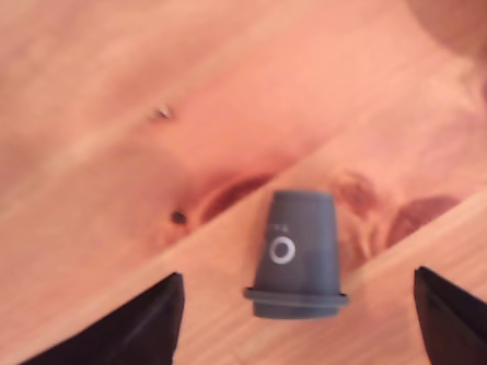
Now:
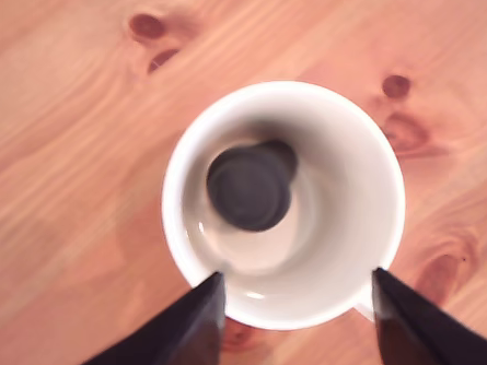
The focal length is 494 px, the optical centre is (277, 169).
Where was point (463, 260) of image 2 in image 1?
out of view
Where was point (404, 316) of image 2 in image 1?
on the gripper
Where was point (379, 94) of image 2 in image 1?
out of view
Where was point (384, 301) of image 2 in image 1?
on the gripper
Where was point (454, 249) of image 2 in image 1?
out of view
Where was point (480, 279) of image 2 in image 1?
out of view
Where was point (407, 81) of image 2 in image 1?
out of view
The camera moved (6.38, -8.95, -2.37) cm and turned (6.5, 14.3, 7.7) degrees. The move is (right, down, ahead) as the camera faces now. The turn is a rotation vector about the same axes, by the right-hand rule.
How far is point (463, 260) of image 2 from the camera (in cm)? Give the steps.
Same point in image 1: out of view, so can't triangulate
Estimated depth ≈ 29.1 cm
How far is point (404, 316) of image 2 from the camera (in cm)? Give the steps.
Same point in image 1: it moves with the camera, so can't triangulate
Estimated depth ≈ 10.2 cm
